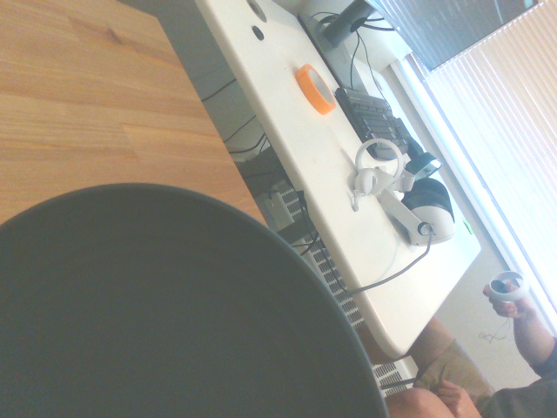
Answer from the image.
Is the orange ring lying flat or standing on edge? Lying flat
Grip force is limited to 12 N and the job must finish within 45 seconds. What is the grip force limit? 12 N
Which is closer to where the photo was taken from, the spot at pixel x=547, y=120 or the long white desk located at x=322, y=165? Going with the long white desk located at x=322, y=165.
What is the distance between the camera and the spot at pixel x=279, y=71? Depth: 990 mm.
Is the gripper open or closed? No gripper fingers are visible, so it can't be told.
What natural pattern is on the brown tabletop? Woodgrain
